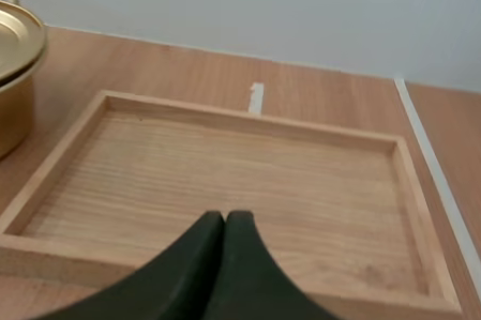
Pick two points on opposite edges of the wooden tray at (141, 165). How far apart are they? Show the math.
Real size ≈ 26.1 cm
Edges: (30, 178), (436, 237)
Size in the image = √((436 - 30)² + (237 - 178)²) = 410 px
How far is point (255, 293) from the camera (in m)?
0.069
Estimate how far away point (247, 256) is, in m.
0.089
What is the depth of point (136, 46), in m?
0.468
